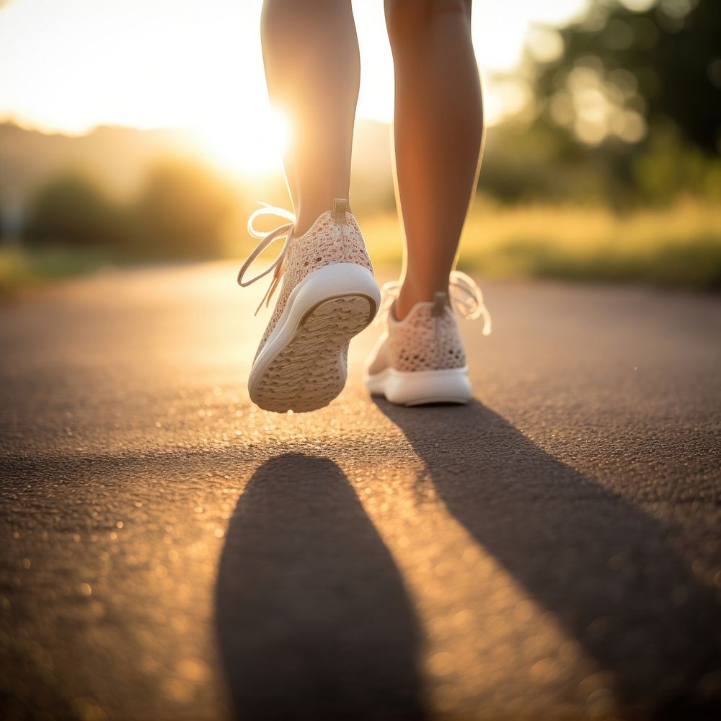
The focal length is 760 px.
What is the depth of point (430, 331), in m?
1.712
